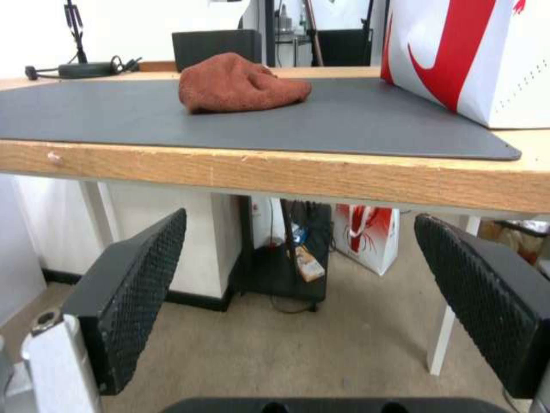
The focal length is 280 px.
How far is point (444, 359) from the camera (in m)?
0.95
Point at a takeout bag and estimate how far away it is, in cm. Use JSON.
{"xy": [475, 58], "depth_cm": 24.1}
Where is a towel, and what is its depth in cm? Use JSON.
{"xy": [238, 85], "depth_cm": 32.9}
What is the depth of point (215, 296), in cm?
115.6
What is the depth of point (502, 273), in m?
0.08
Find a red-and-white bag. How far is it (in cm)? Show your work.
Pixel: (366, 234)
Edge pixels: (333, 237), (398, 242)
Apparent size = √((398 - 333)² + (242 - 237)²) = 65 px
Actual size ≈ 31.1 cm
Distance = focal length × actual size / apparent size = 280 × 31.1 / 65 = 134.0 cm
